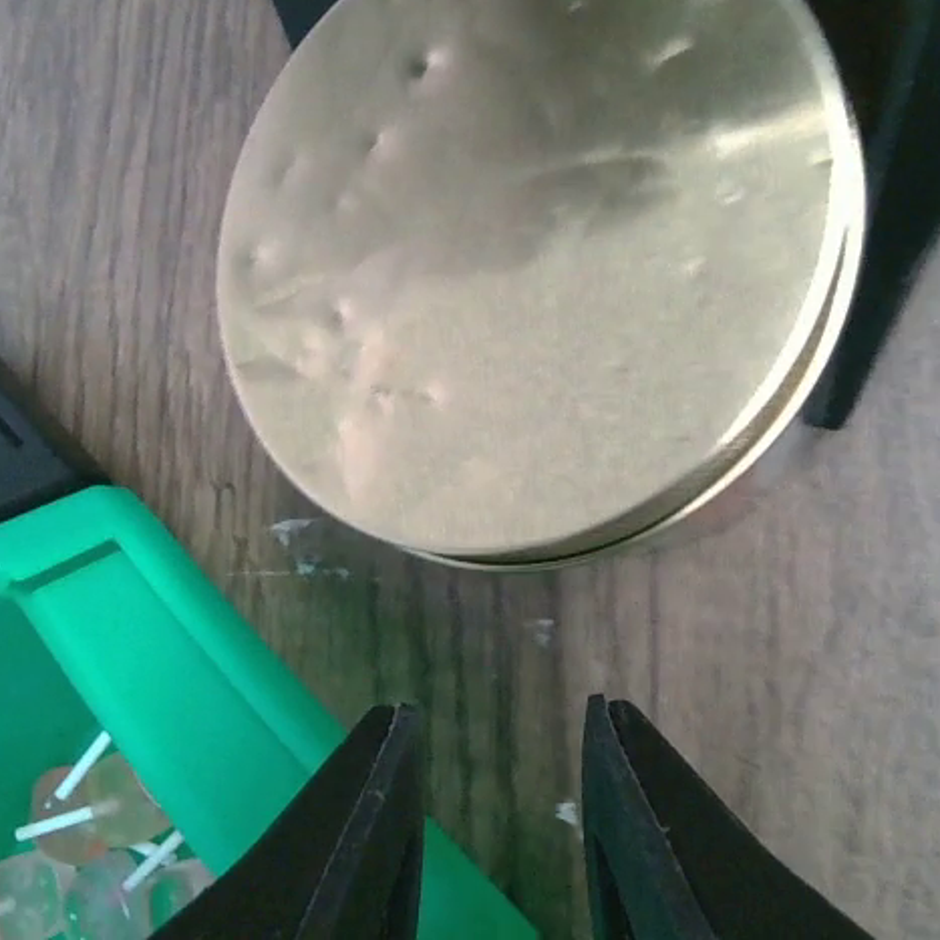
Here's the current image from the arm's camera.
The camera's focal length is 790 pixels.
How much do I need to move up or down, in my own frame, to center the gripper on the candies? down by 86 millimeters
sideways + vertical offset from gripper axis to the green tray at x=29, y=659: left by 97 millimeters / down by 32 millimeters
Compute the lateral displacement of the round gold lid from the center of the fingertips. right by 3 millimeters
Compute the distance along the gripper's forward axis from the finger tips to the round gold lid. around 23 millimeters
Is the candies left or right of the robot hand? left
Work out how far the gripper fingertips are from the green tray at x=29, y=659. around 116 millimeters
